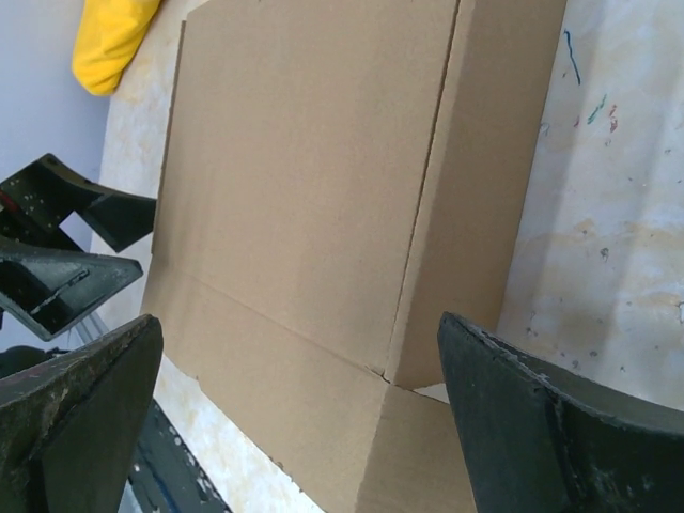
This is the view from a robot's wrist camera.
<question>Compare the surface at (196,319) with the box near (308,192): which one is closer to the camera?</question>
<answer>The box near (308,192)</answer>
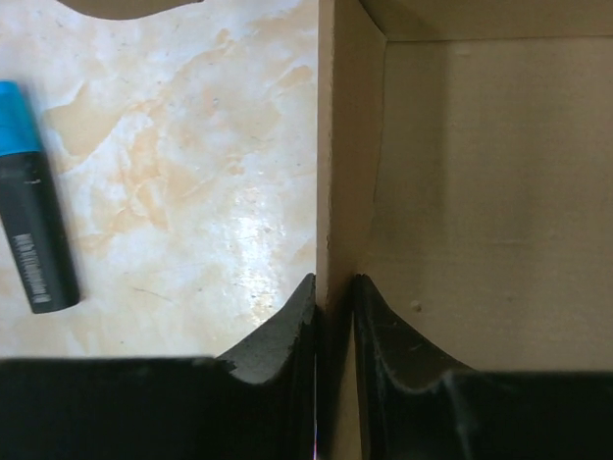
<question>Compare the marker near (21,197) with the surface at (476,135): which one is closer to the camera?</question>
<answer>The surface at (476,135)</answer>
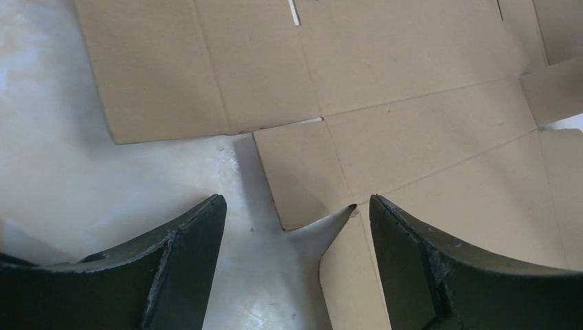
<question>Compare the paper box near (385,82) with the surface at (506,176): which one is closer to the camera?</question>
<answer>The paper box near (385,82)</answer>
